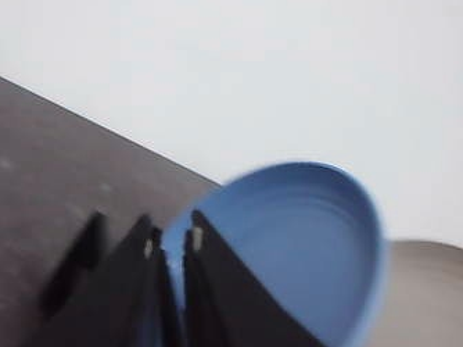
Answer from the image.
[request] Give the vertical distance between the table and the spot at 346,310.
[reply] about 143 mm
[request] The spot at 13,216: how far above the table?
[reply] about 0 mm
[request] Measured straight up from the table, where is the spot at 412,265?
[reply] about 145 mm
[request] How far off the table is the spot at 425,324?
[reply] about 124 mm
